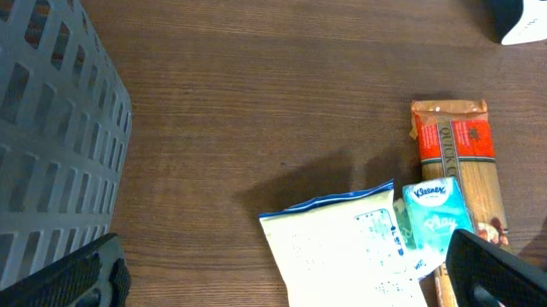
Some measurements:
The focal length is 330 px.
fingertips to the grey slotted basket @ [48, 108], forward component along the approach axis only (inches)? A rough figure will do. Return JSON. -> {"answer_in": 4}
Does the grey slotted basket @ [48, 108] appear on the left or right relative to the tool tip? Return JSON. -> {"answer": "left"}
